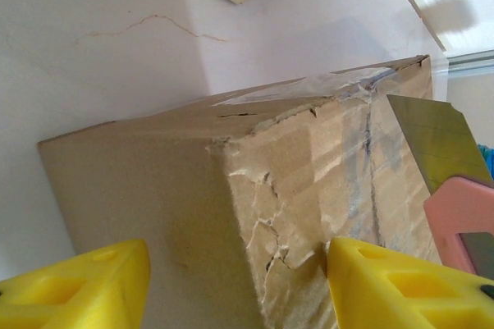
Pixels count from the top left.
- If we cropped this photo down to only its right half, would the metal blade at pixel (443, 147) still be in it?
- yes
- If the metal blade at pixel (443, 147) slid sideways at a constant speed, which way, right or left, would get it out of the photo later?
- left
